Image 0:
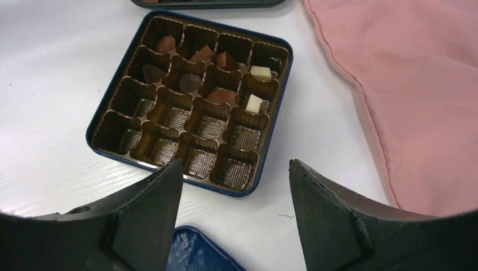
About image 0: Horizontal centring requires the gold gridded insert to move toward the right.
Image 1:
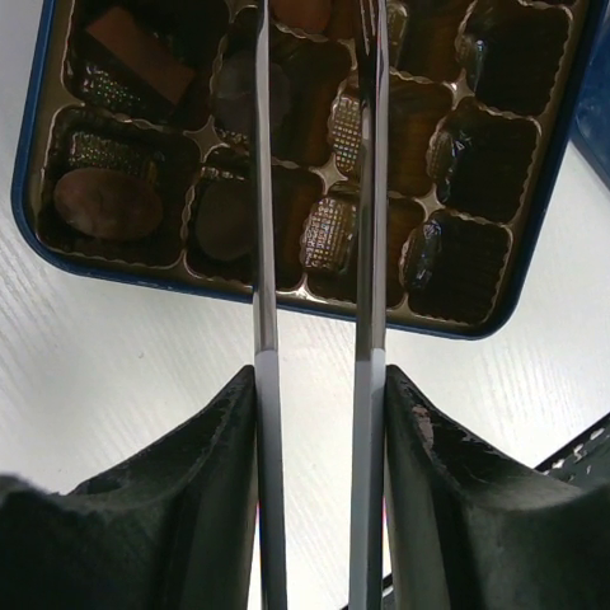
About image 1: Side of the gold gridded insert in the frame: right.
